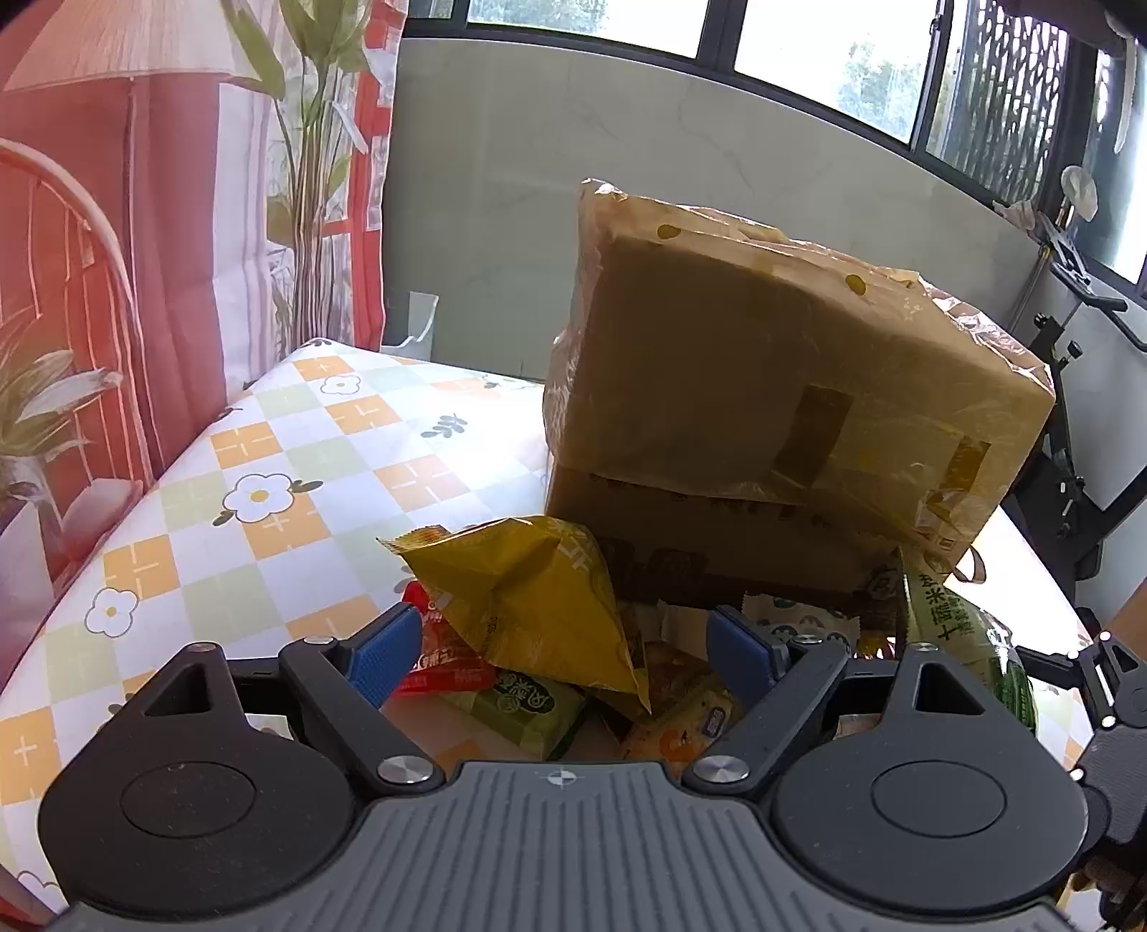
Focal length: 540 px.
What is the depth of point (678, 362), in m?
0.234
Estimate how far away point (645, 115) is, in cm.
113.6
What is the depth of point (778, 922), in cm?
3.5
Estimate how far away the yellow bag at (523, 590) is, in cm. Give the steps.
Physical size ≈ 7.3 cm
Edge pixels: (502, 668), (544, 515)
Apparent size = √((544 − 502)² + (668 − 515)²) = 159 px
Distance from the camera = focal length × physical size / apparent size = 540 × 7.3 / 159 = 24.8 cm
